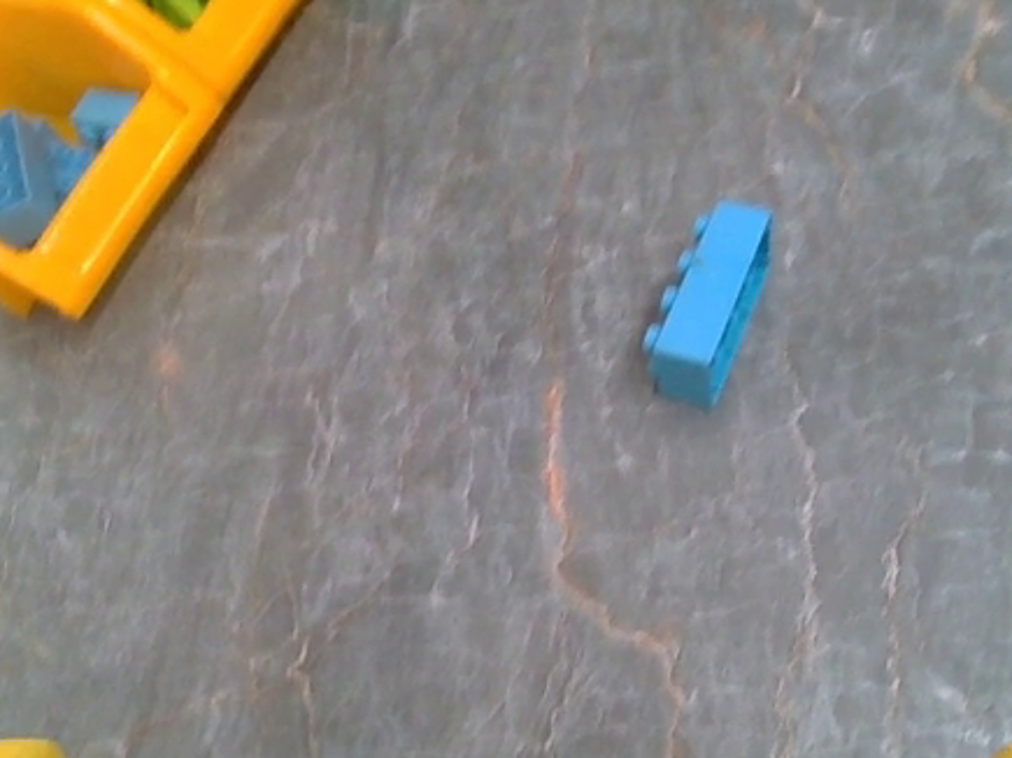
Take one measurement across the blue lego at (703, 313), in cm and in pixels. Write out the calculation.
Actual span ≈ 7.0 cm
Opposite edges: (671, 395), (746, 205)
Apparent span = √((746 − 671)² + (395 − 205)²) = 204 px
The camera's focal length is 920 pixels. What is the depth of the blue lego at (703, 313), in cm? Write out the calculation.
Distance = focal length × actual span ÷ apparent span = 920 × 7.0 ÷ 204 = 31.6 cm
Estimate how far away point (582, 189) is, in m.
0.373
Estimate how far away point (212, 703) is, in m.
0.310
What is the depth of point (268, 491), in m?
0.343
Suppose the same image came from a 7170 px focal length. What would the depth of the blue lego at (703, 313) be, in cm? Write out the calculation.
Distance = focal length × actual span ÷ apparent span = 7170 × 7.0 ÷ 204 = 246.0 cm
